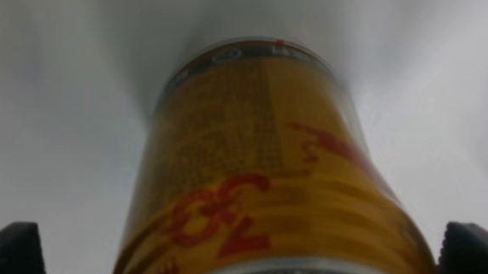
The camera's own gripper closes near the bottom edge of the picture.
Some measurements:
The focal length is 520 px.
Operator: What's the camera's distance to the can? Use centimeters. Reply in plain English.
Robot: 8.5 centimetres.
Operator: Relative to the gripper's current aim, how far over and up or down is the can? Use centimeters. Reply in plain English.
Robot: The move is 0.2 centimetres right and 3.2 centimetres up.
